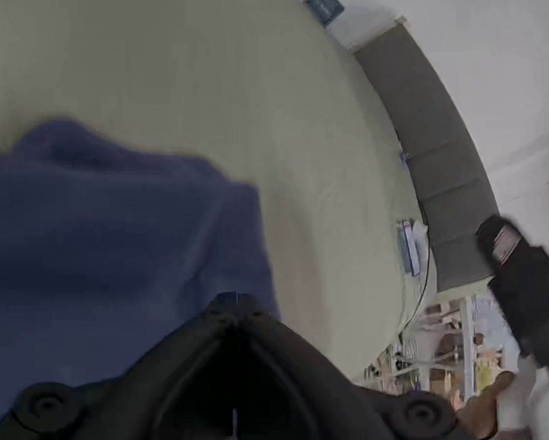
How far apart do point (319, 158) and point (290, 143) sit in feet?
0.236

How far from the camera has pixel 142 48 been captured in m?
0.181

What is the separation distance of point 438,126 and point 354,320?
0.843m

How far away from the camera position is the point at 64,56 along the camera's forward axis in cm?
12.3

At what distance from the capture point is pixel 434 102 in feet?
2.844

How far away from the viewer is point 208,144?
8.56 inches

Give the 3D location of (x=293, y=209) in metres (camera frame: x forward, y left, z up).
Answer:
(0.296, -0.020, 0.011)

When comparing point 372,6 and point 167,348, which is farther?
point 372,6

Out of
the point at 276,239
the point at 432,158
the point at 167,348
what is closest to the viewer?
the point at 167,348

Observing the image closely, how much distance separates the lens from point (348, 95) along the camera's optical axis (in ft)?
2.220

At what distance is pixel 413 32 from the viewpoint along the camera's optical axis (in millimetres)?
1091

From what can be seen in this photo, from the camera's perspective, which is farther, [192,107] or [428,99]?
[428,99]

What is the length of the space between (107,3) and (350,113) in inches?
22.64

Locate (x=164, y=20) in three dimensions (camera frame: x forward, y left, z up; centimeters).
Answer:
(20.9, 10.8, 20.0)

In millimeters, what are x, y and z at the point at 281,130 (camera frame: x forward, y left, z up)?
(324, -10, 110)

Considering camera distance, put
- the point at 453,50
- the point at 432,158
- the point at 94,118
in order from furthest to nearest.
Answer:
the point at 453,50 → the point at 432,158 → the point at 94,118

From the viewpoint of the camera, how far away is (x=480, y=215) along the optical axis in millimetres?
757

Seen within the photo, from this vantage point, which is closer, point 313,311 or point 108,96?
point 108,96

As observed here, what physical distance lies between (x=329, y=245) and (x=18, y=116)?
0.336 m

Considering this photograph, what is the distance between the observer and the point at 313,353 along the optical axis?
7.4cm

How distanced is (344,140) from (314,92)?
0.109 m

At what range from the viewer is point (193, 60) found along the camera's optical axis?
22.9cm

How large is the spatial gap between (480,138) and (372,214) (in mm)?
1315
